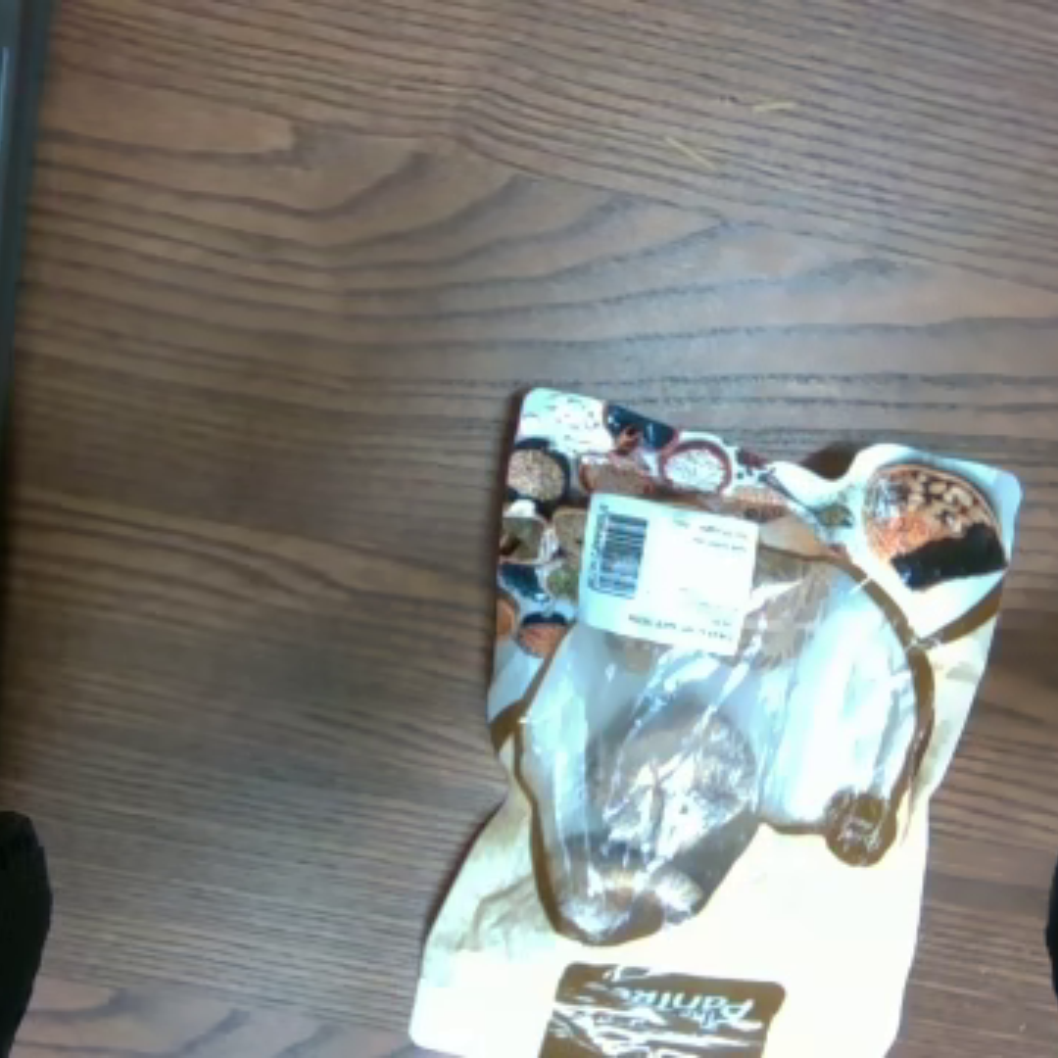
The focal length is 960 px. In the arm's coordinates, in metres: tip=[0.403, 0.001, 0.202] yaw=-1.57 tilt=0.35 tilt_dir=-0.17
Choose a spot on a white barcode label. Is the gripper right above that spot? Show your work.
White barcode label: pixel (665, 586)
Spot straight below the gripper: (494, 567)
Gap right in the picture: about 0.051 m
Gap up in the picture: about -0.003 m
Picture right, in the arm's axes = (cos(yaw), sin(yaw)) = (cos(-1.57), sin(-1.57)) = (0.001, -1.000)
Picture up, in the arm's axes = (-sin(yaw), cos(yaw)) = (1.000, 0.001)
Move = gap right * picture right + gap up * picture up = 0.051 * (0.001, -1.000) + (-0.003) * (1.000, 0.001) = (-0.003, -0.051) m
New position = tip + move = (0.403, 0.001) + (-0.003, -0.051) = (0.400, -0.050) m
Length of the move = sqrt((-0.003)^2 + (-0.051)^2) = 0.051 m
Lined up (within 0.02 m)? 0.051 >= 0.02, so no
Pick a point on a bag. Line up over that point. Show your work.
Bag: pixel (750, 601)
Spot straight below the gripper: (494, 567)
Gap right in the picture: about 0.077 m
Gap up in the picture: about -0.007 m
Picture right, in the arm's axes = (cos(yaw), sin(yaw)) = (cos(-1.57), sin(-1.57)) = (0.001, -1.000)
Picture up, in the arm's axes = (-sin(yaw), cos(yaw)) = (1.000, 0.001)
Move = gap right * picture right + gap up * picture up = 0.077 * (0.001, -1.000) + (-0.007) * (1.000, 0.001) = (-0.007, -0.077) m
New position = tip + move = (0.403, 0.001) + (-0.007, -0.077) = (0.396, -0.076) m
Length of the move = sqrt((-0.007)^2 + (-0.077)^2) = 0.077 m
Lined up already (within 0.02 m)? 0.077 >= 0.02, so no
